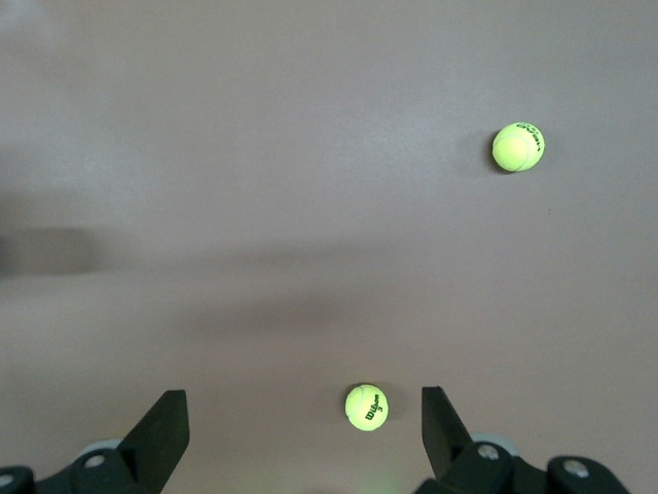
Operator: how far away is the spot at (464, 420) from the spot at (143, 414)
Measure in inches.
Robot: 22.2 in
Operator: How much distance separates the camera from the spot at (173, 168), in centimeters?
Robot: 63.4 cm
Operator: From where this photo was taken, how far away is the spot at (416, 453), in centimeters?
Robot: 68.4 cm
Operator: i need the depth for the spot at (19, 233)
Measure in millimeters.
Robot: 668 mm
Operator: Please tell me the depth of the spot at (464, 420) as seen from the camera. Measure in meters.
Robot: 0.668 m
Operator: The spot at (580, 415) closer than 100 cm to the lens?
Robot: yes
